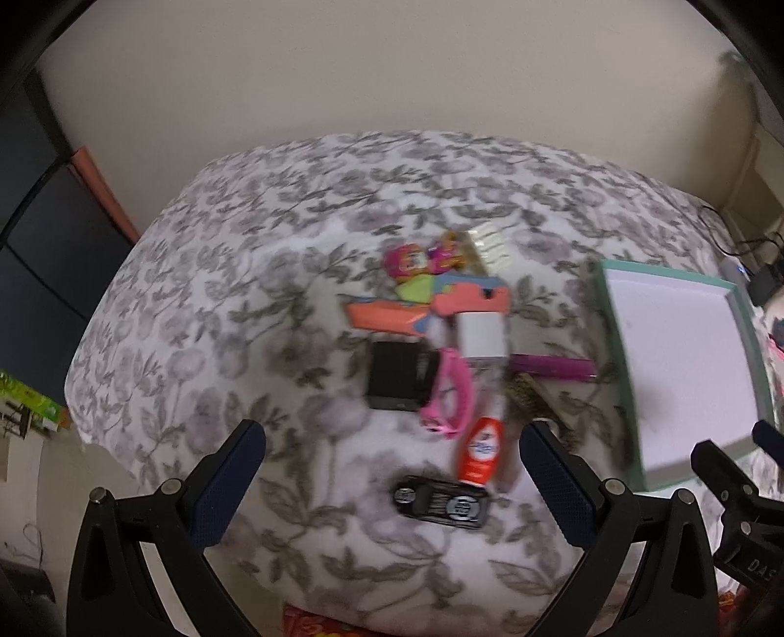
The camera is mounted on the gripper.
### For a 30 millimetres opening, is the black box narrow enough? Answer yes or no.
No.

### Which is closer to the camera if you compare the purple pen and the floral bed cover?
The purple pen.

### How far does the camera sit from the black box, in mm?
About 238 millimetres.

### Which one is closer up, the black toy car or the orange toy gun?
The black toy car.

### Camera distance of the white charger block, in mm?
About 251 millimetres.

